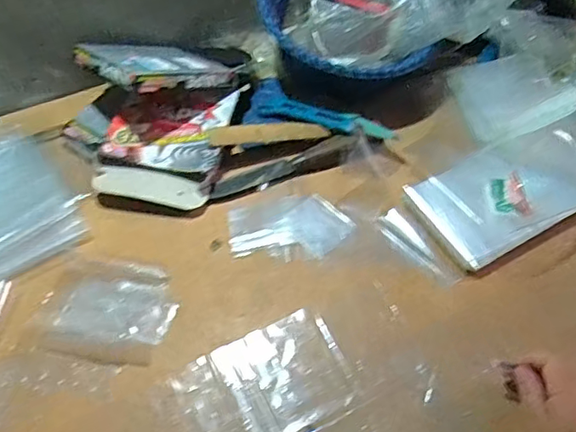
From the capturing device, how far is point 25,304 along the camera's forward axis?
581 millimetres

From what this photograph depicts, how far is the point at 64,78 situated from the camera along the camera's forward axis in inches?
28.35

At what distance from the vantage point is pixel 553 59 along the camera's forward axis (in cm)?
72.1

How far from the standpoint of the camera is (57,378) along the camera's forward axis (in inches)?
20.90

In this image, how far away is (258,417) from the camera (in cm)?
50.7

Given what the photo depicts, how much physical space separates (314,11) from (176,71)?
9.62 inches

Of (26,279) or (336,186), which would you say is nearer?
(26,279)

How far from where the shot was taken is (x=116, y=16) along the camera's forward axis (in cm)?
67.5

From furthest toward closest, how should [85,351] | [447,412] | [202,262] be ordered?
[202,262]
[85,351]
[447,412]

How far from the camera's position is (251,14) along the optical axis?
2.440 ft

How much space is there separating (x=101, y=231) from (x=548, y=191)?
20.37 inches

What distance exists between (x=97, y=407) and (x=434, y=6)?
592 mm

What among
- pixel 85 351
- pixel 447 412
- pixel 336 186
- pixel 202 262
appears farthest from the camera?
pixel 336 186

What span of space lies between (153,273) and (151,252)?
0.086 feet

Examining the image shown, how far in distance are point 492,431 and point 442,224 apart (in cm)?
22.5

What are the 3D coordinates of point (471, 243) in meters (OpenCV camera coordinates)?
(0.202, 0.030, 0.597)

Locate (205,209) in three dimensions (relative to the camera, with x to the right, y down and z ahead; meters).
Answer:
(-0.095, -0.007, 0.639)

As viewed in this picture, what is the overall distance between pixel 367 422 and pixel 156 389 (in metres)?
0.198

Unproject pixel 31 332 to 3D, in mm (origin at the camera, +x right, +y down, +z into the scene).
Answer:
(-256, 117, 560)

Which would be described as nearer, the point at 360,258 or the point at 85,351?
the point at 85,351

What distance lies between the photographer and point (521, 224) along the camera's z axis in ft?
1.951

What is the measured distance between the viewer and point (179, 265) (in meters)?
0.604
